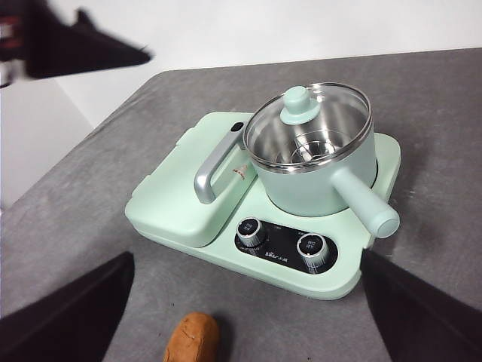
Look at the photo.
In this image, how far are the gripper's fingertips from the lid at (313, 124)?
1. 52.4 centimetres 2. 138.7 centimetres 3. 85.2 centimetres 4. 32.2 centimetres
4. 32.2 centimetres
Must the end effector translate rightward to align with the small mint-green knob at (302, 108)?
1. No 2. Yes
2. Yes
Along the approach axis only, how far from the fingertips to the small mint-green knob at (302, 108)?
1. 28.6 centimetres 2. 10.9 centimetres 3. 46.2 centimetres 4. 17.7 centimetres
1. 28.6 centimetres
